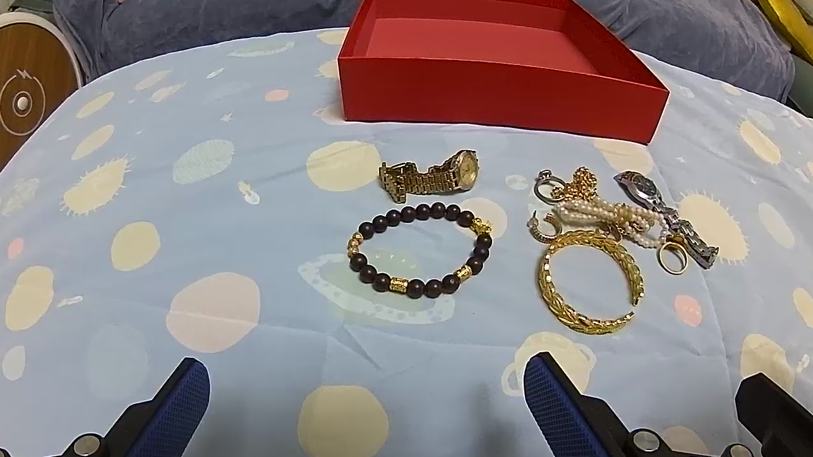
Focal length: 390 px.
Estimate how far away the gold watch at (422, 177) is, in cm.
22.9
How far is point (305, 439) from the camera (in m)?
0.14
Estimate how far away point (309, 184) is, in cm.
22.8
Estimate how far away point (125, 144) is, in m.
0.28
